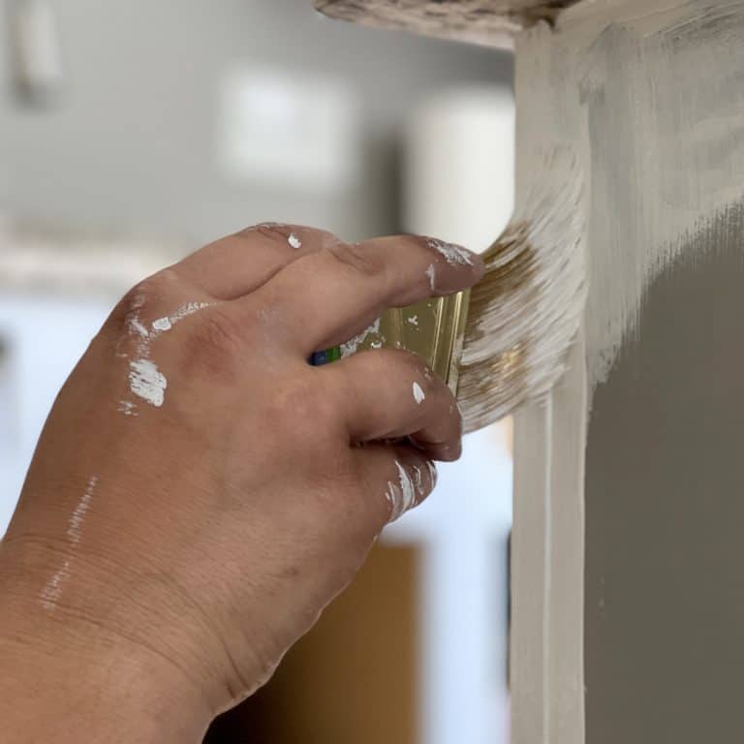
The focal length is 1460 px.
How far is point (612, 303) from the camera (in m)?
0.420
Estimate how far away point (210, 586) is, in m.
0.359
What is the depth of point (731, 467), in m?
0.385
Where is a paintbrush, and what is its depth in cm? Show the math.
Pixel: (503, 307)
Opposite edges: (446, 381), (580, 180)
Apparent size = √((580 − 446)² + (381 − 180)²) = 242 px
True size ≈ 7.2 cm
Distance from the camera = focal length × true size / apparent size = 1460 × 7.2 / 242 = 43.4 cm
